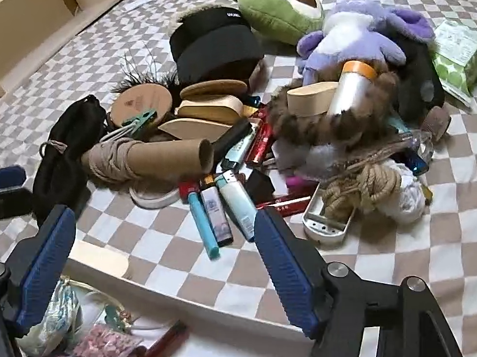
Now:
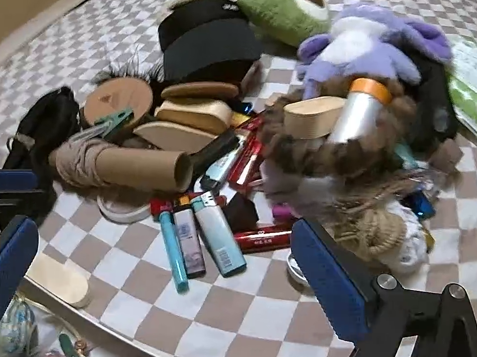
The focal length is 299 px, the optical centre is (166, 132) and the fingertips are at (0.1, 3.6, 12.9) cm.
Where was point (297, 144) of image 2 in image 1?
[301, 120]
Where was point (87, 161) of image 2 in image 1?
[119, 156]
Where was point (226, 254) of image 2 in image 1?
[250, 221]
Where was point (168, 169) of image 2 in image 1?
[193, 154]
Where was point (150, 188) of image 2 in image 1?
[177, 174]
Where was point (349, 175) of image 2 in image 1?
[347, 141]
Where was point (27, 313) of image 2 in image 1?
[72, 293]
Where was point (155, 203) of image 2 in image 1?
[183, 186]
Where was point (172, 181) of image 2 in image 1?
[197, 164]
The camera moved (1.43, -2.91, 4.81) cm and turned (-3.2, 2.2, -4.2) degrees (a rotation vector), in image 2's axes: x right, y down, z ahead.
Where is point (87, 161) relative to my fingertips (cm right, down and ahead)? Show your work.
In image 1: (119, 156)
Lens distortion: small
With the camera's turn undone = (119, 156) rotated by (3.2, -2.2, 4.2) degrees = (106, 135)
Shift in y = 135 − 161 = -26 px
Pixels from centre = 135 − 132 = 3 px
Depth = (focal length × move down − pixels from centre × move ahead) / shift = (299 × (-2.91) − 3 × 4.81) / (-26) = (-870.09 − 14.43) / (-26) = -884.52 / (-26) = 34.0 cm
Right of the camera ≈ -9.3 cm
Down from the camera ≈ 3.4 cm
From the fingertips = (right, down, depth) − fingertips = (-9.3, 3.4, 34.0) − (0.1, 3.6, 12.9) = (-9.4, -0.2, 21.1) cm
Between the fingers? no
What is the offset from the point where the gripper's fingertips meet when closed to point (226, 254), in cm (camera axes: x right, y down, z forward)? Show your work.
In image 1: (250, 221)
Lens distortion: too large to triangulate
Depth ≈ 24.9 cm
Right of the camera ≈ 5.4 cm
Down from the camera ≈ 11.0 cm
From the fingertips = (right, down, depth) − fingertips = (5.4, 11.0, 24.9) − (0.1, 3.6, 12.9) = (5.3, 7.4, 12.0) cm
Between the fingers? no
